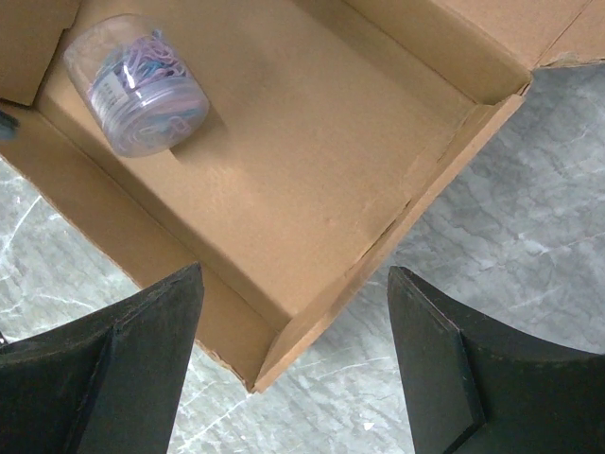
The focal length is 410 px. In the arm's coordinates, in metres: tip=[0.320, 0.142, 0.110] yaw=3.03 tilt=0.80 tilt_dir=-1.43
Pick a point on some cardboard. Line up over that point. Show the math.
Cardboard: pixel (363, 90)
Spot straight below the gripper: (343, 239)
Error right in the picture: about 0.012 m
Error up in the picture: about 0.086 m
Picture right, in the arm's axes = (cos(yaw), sin(yaw)) = (cos(3.03), sin(3.03)) = (-0.994, 0.111)
Picture up, in the arm's axes = (-sin(yaw), cos(yaw)) = (-0.111, -0.994)
Move = error right * picture right + error up * picture up = 0.012 * (-0.994, 0.111) + 0.086 * (-0.111, -0.994) = (-0.021, -0.084) m
Goal = tip + move = (0.320, 0.142) + (-0.021, -0.084) = (0.299, 0.058) m
Distance to move = sqrt((-0.021)^2 + (-0.084)^2) = 0.087 m
Lined up already (within 0.02 m)? 0.087 >= 0.02, so no
